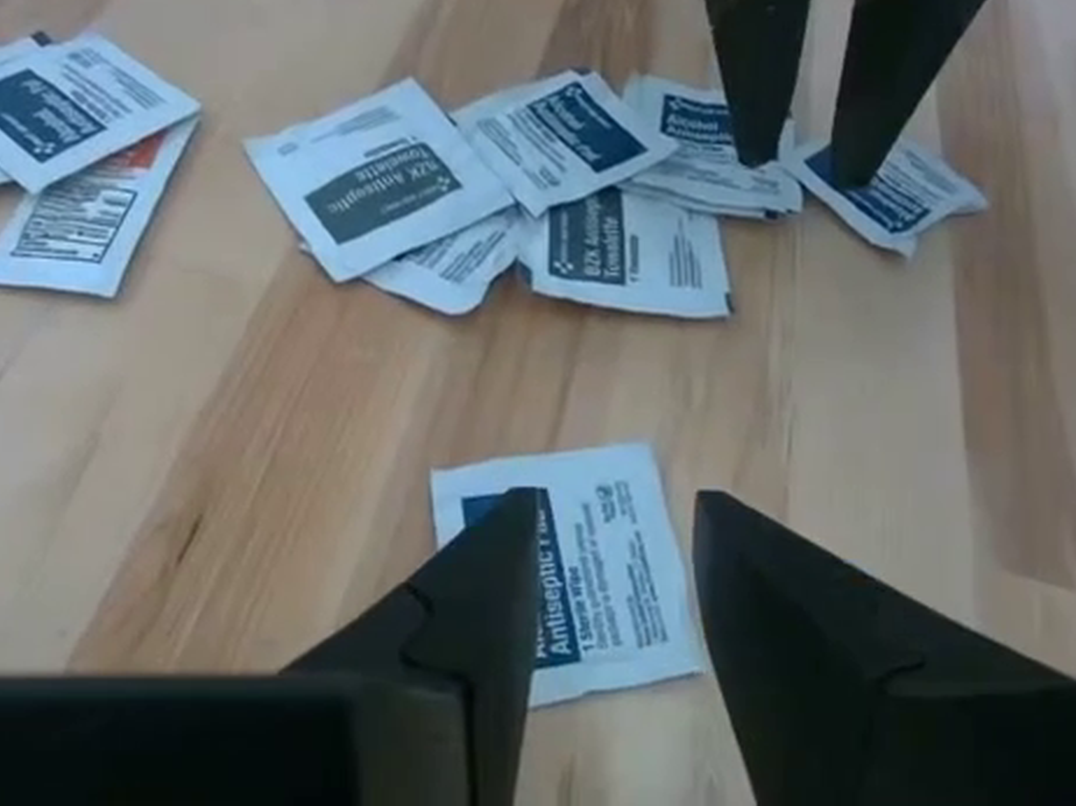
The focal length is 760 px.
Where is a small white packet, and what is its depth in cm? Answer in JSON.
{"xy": [616, 639], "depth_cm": 15.0}
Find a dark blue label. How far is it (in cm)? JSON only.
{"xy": [24, 105], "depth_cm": 20.1}
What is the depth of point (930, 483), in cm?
17.8
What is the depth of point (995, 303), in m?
0.210
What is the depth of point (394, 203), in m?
0.198
